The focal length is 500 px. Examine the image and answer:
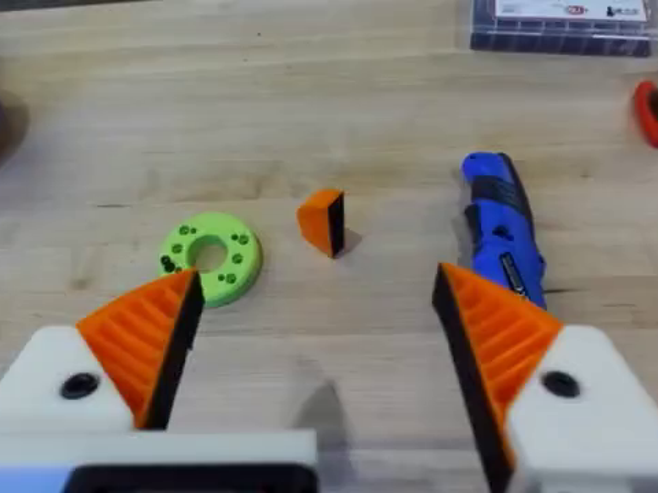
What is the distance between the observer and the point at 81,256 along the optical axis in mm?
471

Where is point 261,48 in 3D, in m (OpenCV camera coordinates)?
(-0.080, -0.234, 0.585)

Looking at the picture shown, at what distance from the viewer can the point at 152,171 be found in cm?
51.2

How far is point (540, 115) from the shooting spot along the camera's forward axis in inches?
20.25

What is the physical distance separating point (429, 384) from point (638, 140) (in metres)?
0.319

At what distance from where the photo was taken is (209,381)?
0.411 m

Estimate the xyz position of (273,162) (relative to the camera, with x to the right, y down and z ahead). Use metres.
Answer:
(-0.057, -0.086, 0.508)

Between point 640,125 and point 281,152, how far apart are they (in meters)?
0.356

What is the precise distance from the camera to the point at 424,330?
421 millimetres

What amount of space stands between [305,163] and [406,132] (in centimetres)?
10.9

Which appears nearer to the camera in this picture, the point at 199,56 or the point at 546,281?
the point at 546,281

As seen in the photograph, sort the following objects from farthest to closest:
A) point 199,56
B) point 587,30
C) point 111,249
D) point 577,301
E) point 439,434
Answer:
point 199,56
point 587,30
point 111,249
point 577,301
point 439,434

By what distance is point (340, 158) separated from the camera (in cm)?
50.6

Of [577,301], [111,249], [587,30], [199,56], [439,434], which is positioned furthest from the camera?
[199,56]

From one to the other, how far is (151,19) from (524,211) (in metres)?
0.506

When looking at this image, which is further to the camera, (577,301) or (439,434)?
(577,301)

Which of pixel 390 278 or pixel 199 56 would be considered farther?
pixel 199 56

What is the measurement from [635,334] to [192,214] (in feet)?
1.309

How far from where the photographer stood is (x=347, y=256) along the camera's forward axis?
17.92 inches

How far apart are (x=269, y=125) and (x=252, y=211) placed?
0.107 m

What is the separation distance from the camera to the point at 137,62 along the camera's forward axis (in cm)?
58.8

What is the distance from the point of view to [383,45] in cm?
57.4

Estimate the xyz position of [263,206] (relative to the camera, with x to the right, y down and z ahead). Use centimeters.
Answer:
(-6.4, -3.9, 48.5)
